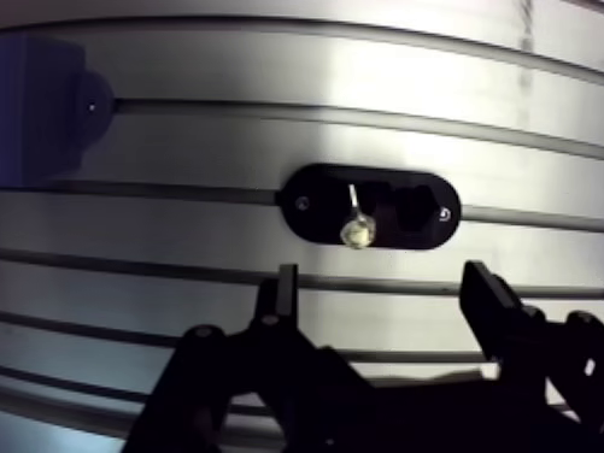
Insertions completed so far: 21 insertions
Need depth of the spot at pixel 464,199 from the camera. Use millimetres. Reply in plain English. The range from the camera to the spot at pixel 464,199 is 268 mm.
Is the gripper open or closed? It is open.
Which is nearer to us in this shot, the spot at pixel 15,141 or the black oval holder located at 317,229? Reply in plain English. Between the black oval holder located at 317,229 and the spot at pixel 15,141, the nearer to the camera turns out to be the spot at pixel 15,141.
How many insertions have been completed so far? 21 insertions have been completed so far.
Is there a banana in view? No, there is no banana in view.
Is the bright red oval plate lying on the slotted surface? There is an oval plate on the slotted surface, but it is black, not red.
